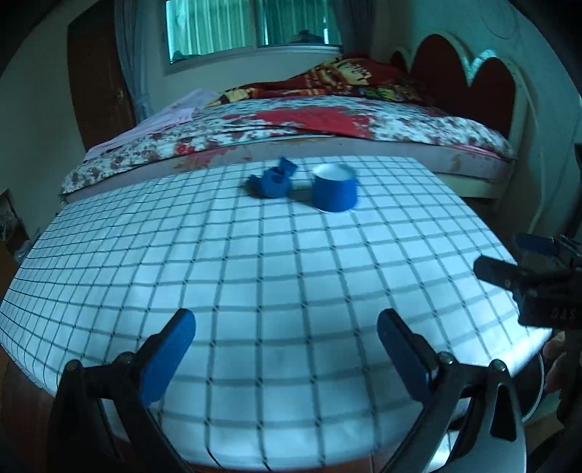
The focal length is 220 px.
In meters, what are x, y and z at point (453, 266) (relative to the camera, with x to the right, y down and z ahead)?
(0.216, 0.023, 0.224)

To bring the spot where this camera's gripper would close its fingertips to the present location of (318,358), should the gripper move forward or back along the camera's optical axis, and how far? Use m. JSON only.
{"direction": "forward", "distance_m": 0.043}

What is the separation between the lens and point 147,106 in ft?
4.51

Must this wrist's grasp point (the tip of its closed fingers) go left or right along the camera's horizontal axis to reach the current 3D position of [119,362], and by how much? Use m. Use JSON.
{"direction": "left", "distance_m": 0.064}

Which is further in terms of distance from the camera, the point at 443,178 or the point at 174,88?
the point at 174,88

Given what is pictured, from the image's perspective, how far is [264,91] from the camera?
3.446 feet

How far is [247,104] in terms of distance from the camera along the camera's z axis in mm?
813

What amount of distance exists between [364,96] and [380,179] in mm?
1064

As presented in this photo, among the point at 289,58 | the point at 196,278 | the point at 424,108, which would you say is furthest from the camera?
the point at 289,58

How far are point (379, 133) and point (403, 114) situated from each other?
227 millimetres

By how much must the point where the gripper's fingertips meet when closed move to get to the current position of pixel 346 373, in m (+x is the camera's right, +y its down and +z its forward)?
(0.052, 0.070, 0.030)

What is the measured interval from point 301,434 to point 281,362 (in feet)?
0.22

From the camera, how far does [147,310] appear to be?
8.55 inches

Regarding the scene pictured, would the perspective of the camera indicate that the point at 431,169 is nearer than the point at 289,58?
Yes

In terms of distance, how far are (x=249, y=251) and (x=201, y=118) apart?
0.70 meters

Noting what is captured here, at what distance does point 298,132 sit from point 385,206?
0.33 m

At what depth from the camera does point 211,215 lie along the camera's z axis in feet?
1.13

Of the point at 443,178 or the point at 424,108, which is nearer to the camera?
the point at 443,178

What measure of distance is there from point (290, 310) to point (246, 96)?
4.189 feet

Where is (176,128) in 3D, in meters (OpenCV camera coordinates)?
(-0.319, -0.353, 0.537)

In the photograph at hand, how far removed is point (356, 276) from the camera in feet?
0.77

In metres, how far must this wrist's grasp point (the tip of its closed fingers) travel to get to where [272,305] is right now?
0.09

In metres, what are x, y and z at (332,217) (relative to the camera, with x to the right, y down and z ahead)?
(0.070, -0.045, 0.317)

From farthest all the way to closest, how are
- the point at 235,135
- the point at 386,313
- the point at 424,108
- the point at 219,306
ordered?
the point at 424,108 → the point at 235,135 → the point at 219,306 → the point at 386,313

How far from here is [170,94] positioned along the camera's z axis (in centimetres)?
142.2

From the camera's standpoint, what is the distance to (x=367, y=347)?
6.89 inches

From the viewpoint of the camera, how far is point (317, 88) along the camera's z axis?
1.13m
